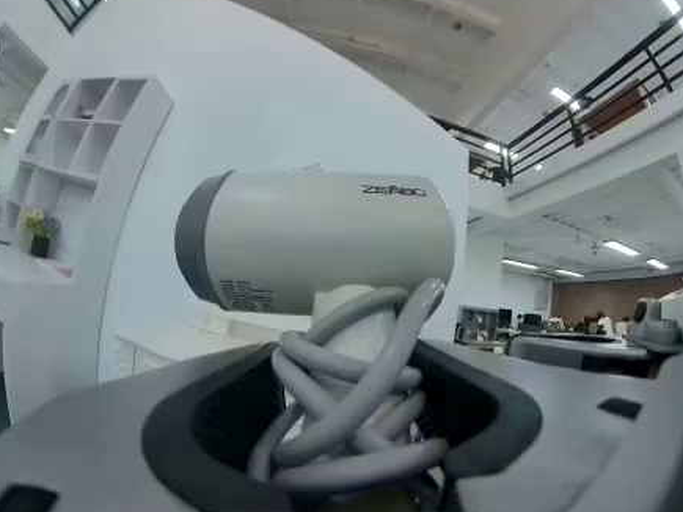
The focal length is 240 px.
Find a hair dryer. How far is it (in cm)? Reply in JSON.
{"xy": [316, 241], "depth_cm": 10.3}
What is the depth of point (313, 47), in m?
1.433
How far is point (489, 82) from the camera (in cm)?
412.7
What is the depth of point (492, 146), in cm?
388.7
